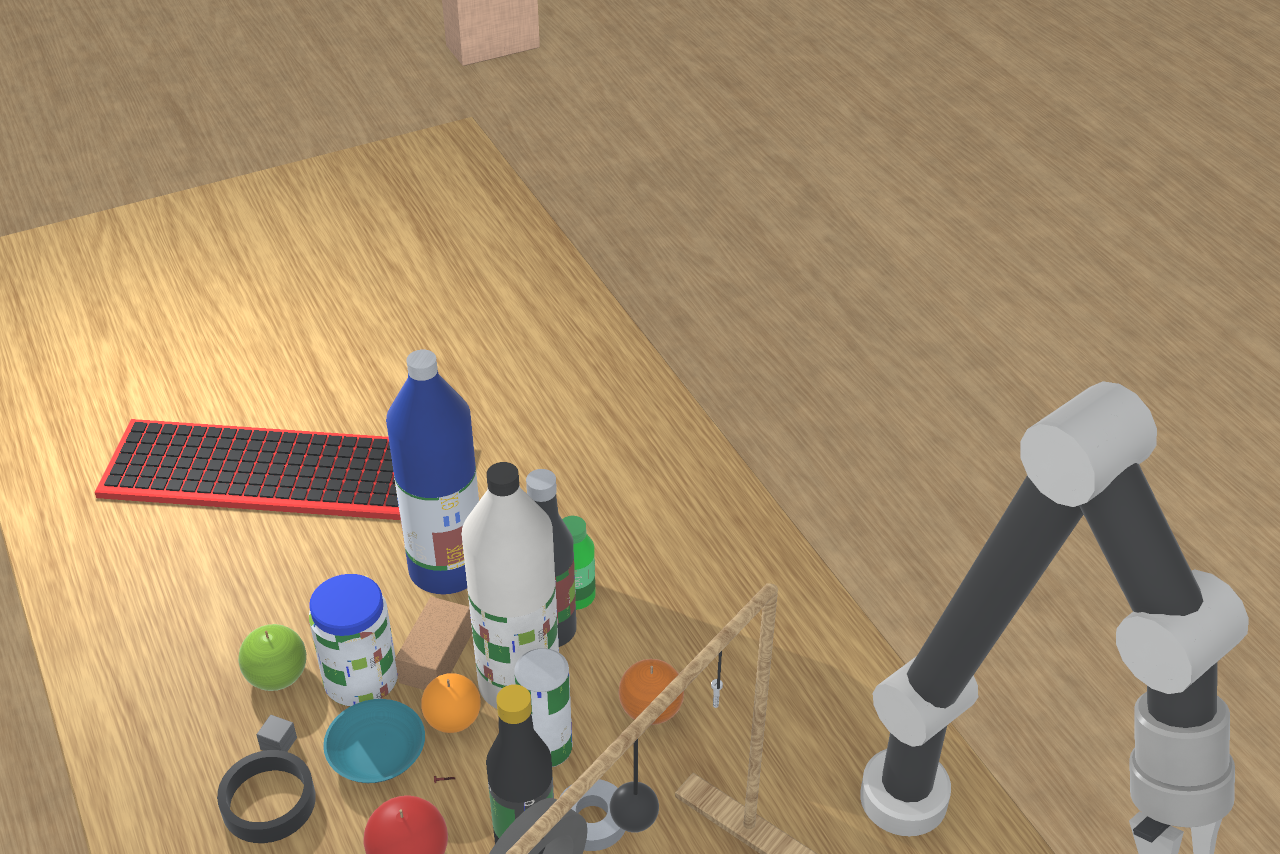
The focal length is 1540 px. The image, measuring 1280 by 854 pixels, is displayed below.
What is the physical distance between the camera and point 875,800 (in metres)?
1.506

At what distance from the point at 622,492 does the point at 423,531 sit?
0.939ft

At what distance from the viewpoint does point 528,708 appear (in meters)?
1.350

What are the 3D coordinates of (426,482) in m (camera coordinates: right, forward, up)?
(-0.224, 1.621, -0.058)

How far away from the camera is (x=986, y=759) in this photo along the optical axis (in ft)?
8.214

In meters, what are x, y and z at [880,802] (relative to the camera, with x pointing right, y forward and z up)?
(0.234, 1.503, -0.366)

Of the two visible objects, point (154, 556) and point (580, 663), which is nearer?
point (580, 663)

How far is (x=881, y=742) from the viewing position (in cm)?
159.7

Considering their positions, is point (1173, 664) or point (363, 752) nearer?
point (1173, 664)

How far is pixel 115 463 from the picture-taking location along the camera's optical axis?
73.79 inches

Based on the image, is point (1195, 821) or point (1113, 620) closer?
point (1195, 821)

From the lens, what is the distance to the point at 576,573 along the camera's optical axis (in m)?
1.685

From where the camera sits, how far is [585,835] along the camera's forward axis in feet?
3.884

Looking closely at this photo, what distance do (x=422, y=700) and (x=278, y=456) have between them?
44.1cm

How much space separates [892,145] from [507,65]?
1055mm

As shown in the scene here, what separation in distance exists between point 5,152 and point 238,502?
237.9 centimetres

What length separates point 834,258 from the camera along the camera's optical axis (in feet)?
11.466
